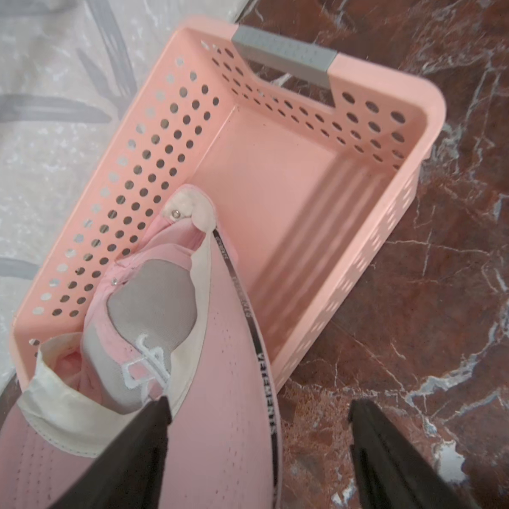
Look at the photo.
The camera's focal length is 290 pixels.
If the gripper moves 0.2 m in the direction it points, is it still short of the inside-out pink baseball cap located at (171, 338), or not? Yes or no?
no
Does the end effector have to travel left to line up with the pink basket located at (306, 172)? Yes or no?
no
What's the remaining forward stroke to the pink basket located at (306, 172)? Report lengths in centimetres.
16.8 cm
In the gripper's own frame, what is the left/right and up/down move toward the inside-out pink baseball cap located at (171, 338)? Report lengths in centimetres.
left: 5.7 cm, then down: 4.2 cm
